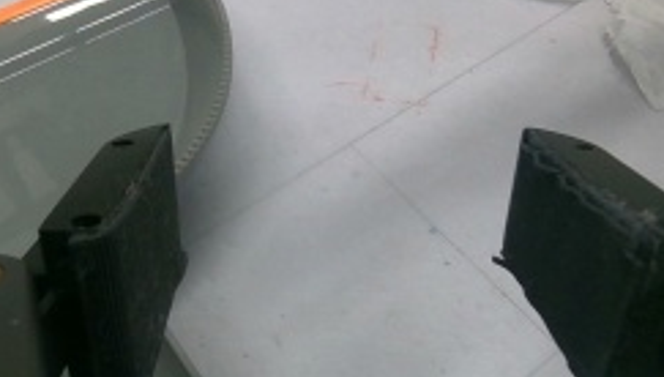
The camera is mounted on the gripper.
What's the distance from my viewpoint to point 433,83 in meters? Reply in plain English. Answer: Around 0.22 m.
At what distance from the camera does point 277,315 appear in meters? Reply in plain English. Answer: 0.17 m.
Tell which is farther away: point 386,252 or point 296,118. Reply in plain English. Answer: The farther one is point 296,118.
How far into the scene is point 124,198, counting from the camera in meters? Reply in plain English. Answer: Somewhere near 0.08 m.
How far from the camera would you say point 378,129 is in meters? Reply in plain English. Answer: It's 0.21 m away.
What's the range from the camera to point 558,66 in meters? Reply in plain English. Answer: Roughly 0.23 m from the viewpoint.
